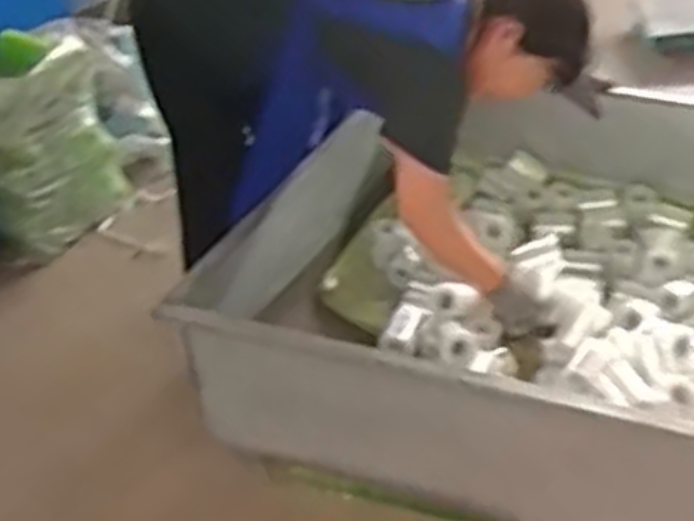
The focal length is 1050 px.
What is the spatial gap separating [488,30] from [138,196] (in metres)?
1.004

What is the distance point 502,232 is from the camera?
6.607ft

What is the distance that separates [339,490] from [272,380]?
21.6 centimetres

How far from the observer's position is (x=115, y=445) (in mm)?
1737

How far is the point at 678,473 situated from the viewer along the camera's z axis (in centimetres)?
140.6

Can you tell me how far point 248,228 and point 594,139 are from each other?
0.806m

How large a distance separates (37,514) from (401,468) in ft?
1.985

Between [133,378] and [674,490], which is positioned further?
[133,378]

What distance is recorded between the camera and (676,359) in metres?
1.710

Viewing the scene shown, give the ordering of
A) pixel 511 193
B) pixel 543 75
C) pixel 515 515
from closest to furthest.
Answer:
pixel 515 515, pixel 543 75, pixel 511 193

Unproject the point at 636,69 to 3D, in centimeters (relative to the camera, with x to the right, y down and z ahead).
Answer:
(73.3, -48.3, 266.5)

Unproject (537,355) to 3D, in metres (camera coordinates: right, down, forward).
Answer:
(0.337, 0.168, 1.851)

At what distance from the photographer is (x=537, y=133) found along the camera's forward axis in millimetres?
2187

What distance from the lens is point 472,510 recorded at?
1596mm

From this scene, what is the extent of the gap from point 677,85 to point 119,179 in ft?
4.611

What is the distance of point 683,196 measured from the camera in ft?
6.895

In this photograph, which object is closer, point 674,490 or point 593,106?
point 674,490

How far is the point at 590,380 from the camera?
1691 mm

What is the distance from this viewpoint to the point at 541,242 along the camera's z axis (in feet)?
6.269

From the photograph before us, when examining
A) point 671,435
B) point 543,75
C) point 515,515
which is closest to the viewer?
point 671,435

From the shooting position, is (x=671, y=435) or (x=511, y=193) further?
(x=511, y=193)

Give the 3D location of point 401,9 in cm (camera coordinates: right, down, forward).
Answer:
(8.9, -40.8, 172.3)

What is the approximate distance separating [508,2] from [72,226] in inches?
42.04
